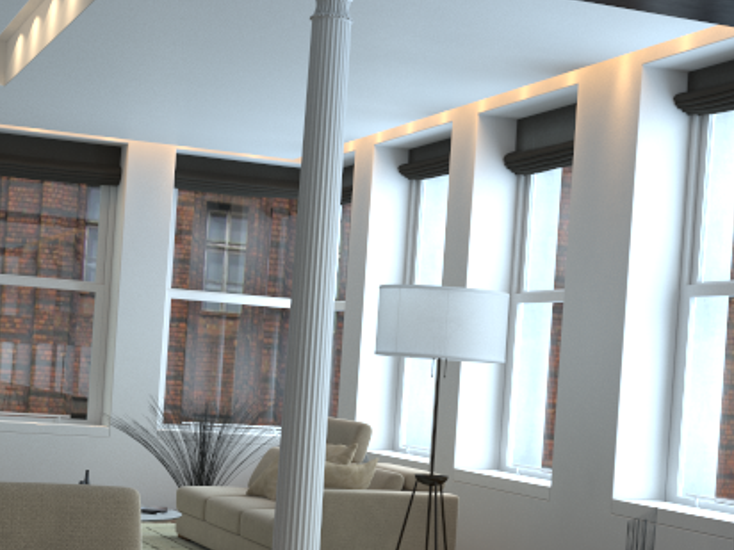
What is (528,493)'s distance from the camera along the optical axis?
9.25m

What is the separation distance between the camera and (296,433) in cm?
599

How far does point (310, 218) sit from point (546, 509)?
359cm

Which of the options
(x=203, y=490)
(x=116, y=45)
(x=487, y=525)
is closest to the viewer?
(x=116, y=45)

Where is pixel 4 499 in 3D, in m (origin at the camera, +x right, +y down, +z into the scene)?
(-0.83, 0.51, 3.59)

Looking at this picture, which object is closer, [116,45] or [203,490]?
[116,45]

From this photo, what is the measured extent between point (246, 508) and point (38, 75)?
3.04 meters

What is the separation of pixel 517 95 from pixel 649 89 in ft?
4.87

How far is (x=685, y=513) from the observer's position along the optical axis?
7.70 m

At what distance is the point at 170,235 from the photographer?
13.1 meters

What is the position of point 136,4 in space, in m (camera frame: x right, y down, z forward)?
(-1.14, -1.33, 7.93)

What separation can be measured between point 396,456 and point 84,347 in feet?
10.7

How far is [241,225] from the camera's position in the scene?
13693 millimetres

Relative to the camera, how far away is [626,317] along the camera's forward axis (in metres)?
8.42

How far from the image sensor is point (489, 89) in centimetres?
953

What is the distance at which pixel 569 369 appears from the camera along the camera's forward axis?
352 inches

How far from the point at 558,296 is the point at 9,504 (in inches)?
259

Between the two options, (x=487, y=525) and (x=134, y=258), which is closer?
(x=487, y=525)

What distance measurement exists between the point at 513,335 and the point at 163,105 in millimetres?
2899

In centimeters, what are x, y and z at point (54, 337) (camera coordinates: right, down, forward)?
(-258, 52, 1304)

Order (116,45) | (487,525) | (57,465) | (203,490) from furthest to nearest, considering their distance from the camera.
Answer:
(57,465) → (203,490) → (487,525) → (116,45)

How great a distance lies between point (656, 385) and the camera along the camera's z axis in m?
8.48

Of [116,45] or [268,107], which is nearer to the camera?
[116,45]
